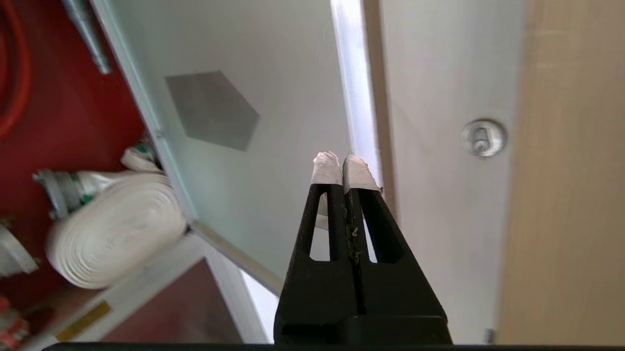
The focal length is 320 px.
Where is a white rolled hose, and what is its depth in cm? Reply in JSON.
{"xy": [115, 227], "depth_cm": 68.2}
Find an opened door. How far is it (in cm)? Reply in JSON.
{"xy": [244, 126], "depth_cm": 45.5}
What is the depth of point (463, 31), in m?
0.366
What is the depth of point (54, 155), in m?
0.675
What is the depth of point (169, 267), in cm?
74.9
